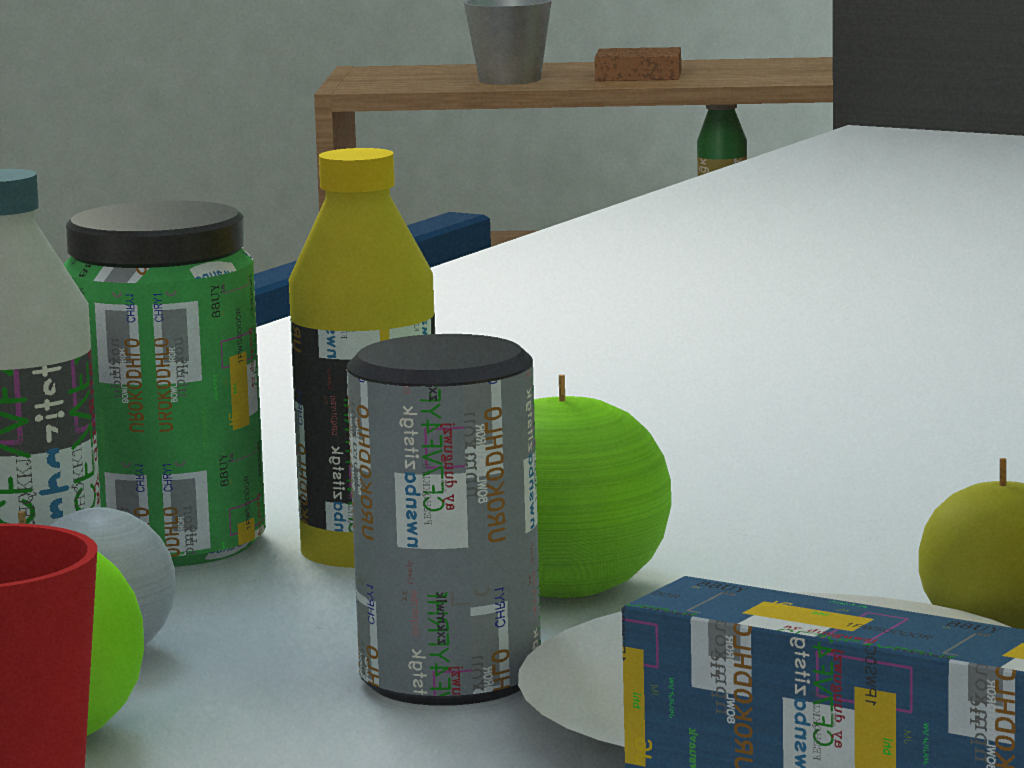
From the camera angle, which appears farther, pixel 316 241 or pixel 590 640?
pixel 316 241

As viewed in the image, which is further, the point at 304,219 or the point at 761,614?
the point at 304,219

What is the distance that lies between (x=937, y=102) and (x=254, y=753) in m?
1.35

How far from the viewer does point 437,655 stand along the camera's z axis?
117.4cm

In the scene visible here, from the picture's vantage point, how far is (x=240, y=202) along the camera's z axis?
212.40 inches

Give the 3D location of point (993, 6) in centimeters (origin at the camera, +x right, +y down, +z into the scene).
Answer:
(33.8, -26.5, 234.6)

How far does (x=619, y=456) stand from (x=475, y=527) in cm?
12.3

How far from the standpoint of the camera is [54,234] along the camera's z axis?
516.4 cm

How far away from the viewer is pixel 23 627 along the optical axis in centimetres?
100.6

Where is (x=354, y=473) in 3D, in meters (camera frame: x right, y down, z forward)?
(-0.056, 0.032, 1.182)

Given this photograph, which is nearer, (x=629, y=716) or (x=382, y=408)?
(x=629, y=716)

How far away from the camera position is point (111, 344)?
1.34m

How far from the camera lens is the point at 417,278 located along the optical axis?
133.9 cm

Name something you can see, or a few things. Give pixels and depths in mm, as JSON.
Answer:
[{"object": "jar", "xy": [174, 370], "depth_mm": 1338}]

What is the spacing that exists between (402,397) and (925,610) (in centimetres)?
21.4

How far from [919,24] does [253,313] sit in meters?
1.11

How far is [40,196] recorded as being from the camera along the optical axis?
16.851ft

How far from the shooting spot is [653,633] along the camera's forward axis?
1.00 m
